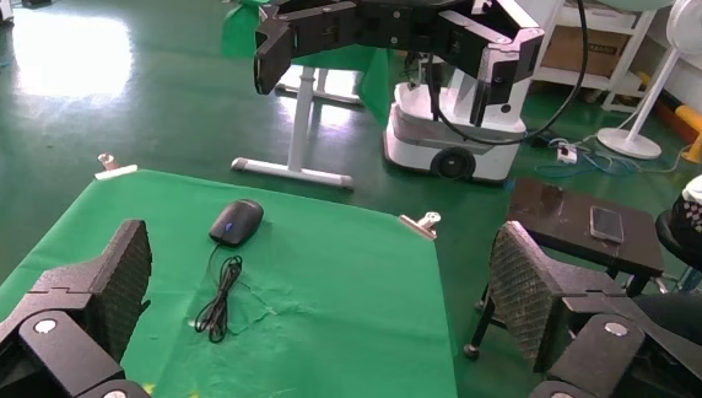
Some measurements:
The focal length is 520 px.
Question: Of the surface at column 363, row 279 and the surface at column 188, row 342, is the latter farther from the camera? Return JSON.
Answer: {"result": false}

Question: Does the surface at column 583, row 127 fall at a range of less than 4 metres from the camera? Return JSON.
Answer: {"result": true}

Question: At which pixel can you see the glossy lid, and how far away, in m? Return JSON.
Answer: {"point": null, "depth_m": null}

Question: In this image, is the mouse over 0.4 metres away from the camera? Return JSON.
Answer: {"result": true}

